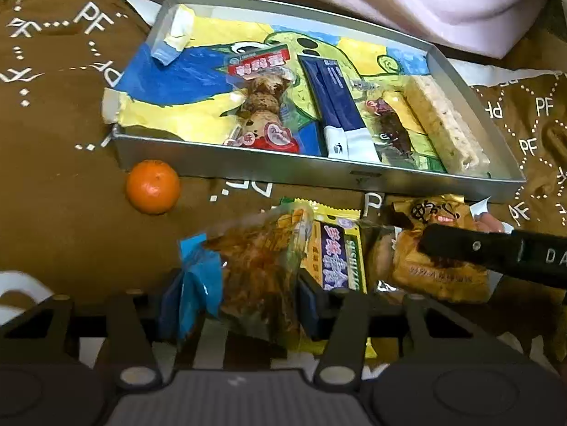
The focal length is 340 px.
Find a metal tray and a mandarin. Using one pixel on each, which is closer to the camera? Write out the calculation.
Metal tray: at (281, 170), depth ≈ 22.1 cm
Mandarin: at (153, 187), depth ≈ 19.5 cm
Depths: 19.5 < 22.1
Closer: mandarin
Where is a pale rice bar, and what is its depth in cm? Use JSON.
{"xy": [441, 119], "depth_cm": 27.2}
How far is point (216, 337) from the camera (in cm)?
14.7
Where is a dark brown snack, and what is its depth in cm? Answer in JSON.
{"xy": [390, 129], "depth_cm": 27.4}
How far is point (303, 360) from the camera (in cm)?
14.5
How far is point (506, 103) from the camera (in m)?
0.343
